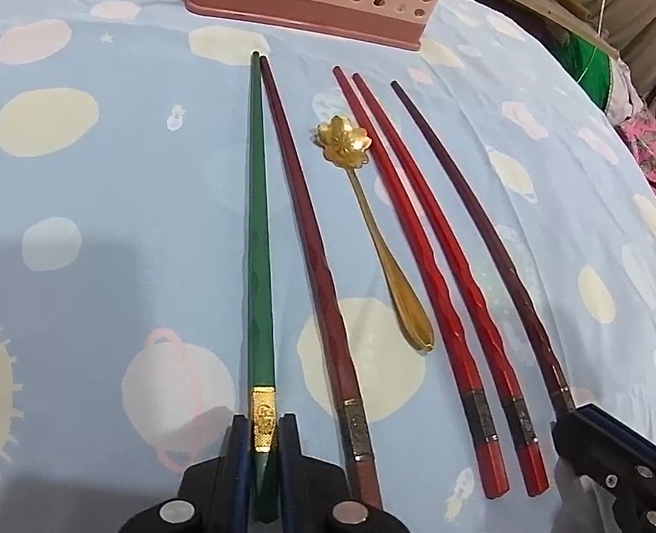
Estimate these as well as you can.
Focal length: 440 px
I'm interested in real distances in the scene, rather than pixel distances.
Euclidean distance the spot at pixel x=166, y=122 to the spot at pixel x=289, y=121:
60 millimetres
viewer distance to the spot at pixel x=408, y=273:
176 millimetres
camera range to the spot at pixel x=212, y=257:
152 millimetres
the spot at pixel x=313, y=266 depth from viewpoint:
163 millimetres
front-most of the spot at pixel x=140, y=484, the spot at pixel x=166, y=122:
the spot at pixel x=140, y=484
